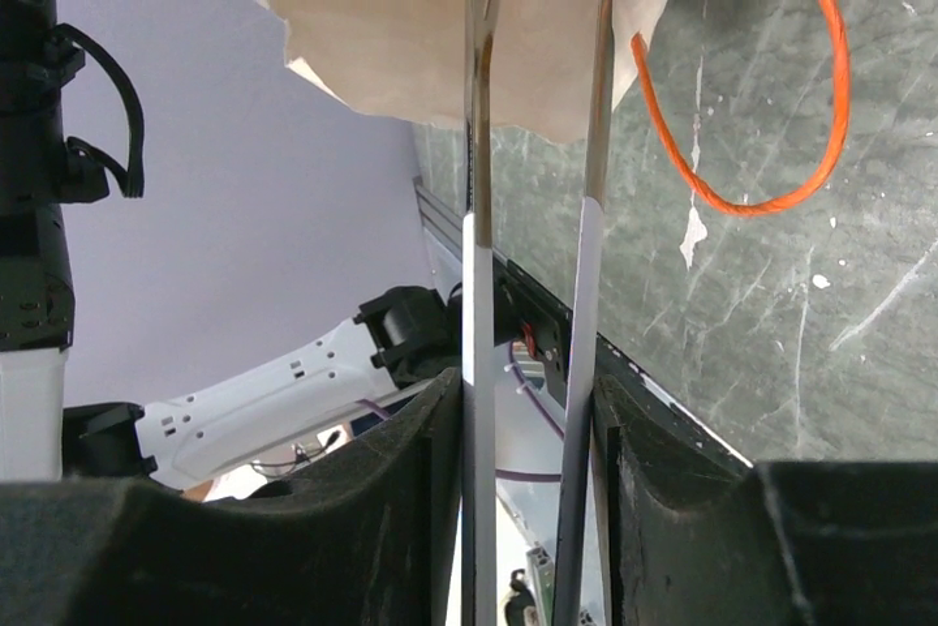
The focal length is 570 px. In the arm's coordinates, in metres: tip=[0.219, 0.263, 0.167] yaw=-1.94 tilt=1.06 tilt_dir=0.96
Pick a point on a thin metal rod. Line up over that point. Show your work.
Thin metal rod: at (477, 528)
Spot straight below the gripper: (904, 232)
Offset right in the picture ≈ 0.033 m (measured in the arm's xy plane; from this camera angle, the point appears left of the landing spot)
Offset up in the picture ≈ 0.002 m
Picture right, in the arm's axes = (cos(yaw), sin(yaw)) = (cos(-1.94), sin(-1.94)) = (-0.361, -0.933)
Picture up, in the arm's axes = (-sin(yaw), cos(yaw)) = (0.933, -0.361)
Move = offset right × picture right + offset up × picture up = 0.033 × (-0.361, -0.933) + 0.002 × (0.933, -0.361) = (-0.010, -0.032) m
New position = tip + move = (0.219, 0.263) + (-0.010, -0.032) = (0.209, 0.231) m
Distance to move = √((-0.010)² + (-0.032)²) = 0.034 m
Lined up to begin with (within 0.02 m)? 0.034 ≥ 0.02, so no
